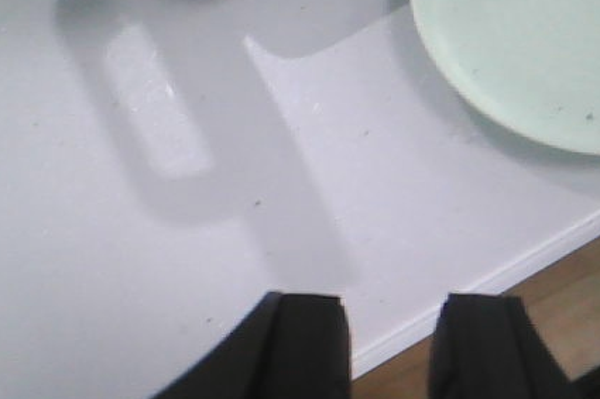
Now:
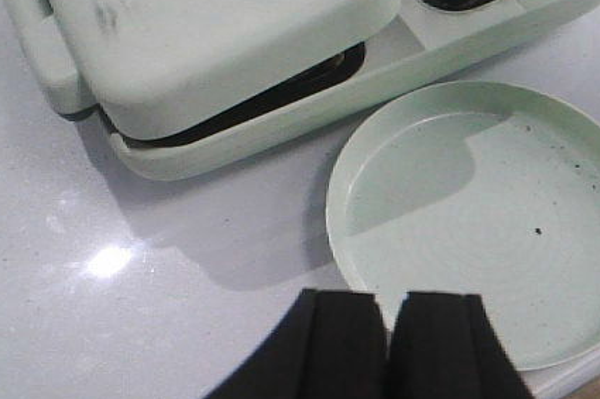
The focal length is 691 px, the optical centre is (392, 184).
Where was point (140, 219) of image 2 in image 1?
[214, 16]
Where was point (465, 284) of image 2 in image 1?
[577, 62]
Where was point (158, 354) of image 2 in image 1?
[251, 157]
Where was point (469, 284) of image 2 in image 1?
[582, 62]
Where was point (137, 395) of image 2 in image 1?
[235, 198]
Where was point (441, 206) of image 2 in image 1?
out of view
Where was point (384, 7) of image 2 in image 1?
out of view
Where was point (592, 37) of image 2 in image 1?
out of view
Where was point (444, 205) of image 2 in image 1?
out of view
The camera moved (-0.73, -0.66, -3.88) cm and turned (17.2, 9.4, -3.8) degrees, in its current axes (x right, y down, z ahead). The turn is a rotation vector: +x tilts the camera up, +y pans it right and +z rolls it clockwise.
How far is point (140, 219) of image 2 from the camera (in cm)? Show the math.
Same point in image 1: (214, 16)
Lens distortion: small
With the camera's turn undone = (214, 16) rotated by (-17.2, -9.4, 3.8) degrees = (99, 208)
Parallax in x = 99 - 140 = -41 px
Pixels from centre = 99 - 392 = -293 px
Depth = (focal length * move right - pixels from centre * move ahead) / parallax = (691 * (-0.73) - (-293) * (-3.88)) / (-41) = (-504.43 - 1136.84) / (-41) = -1641.27 / (-41) = 40.0 cm
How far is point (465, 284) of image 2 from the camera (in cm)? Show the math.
Same point in image 1: (577, 62)
Lens distortion: small
With the camera's turn undone = (577, 62) rotated by (-17.2, -9.4, 3.8) degrees = (459, 280)
Parallax in x = 459 - 465 = -6 px, too small to triangulate
Depth: about 37.9 cm
